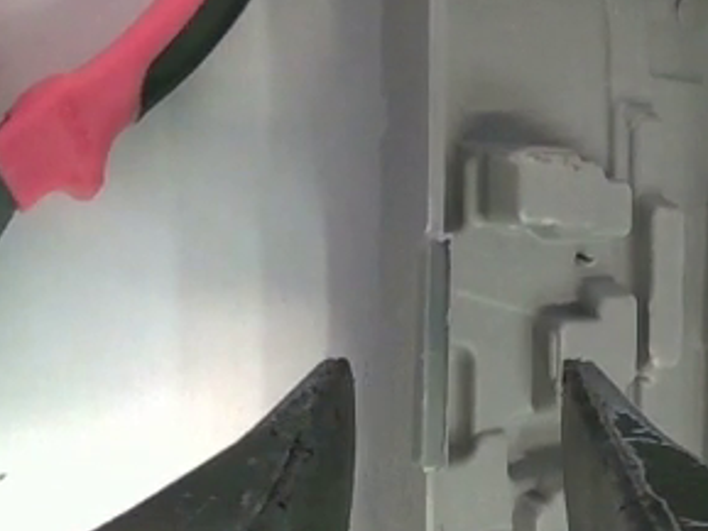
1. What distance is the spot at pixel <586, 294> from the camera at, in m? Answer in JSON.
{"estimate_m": 0.220}
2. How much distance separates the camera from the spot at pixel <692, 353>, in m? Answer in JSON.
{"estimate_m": 0.250}
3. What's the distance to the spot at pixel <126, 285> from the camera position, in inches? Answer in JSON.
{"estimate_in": 7.8}
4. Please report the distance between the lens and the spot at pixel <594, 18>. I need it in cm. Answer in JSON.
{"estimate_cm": 23.0}
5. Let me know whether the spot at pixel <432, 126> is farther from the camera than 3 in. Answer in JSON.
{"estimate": true}
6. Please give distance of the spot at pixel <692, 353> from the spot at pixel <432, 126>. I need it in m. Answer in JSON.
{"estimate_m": 0.119}
